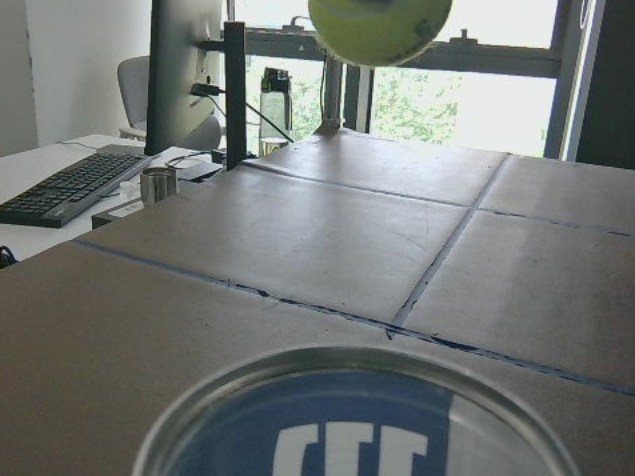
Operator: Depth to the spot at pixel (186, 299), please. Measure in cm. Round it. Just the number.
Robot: 61
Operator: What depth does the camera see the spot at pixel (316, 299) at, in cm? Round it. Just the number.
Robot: 63
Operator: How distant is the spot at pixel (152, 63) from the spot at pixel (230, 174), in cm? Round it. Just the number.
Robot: 22
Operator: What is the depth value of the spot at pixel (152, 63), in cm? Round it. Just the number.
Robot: 93
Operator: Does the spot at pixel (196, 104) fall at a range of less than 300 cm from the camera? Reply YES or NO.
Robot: YES
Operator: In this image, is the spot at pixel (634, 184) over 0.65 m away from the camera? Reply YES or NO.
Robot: YES
